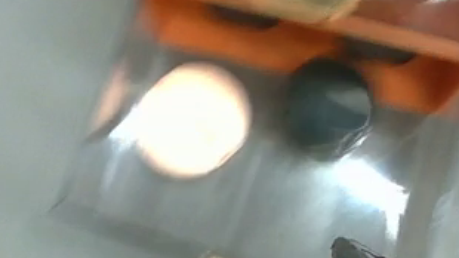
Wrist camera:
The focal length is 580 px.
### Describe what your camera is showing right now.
It's a blurry view of a bright, pale round object beside a dark round one on a shiny grey surface, with something orange behind them.

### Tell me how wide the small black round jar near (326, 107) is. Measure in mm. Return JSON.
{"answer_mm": 44}

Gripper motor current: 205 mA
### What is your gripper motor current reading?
205 mA

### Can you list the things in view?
I can see a pale round object, a dark round object, an orange item with dark parts along the top, and a small dark thing at the bottom edge.

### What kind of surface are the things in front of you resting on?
A shiny grey surface

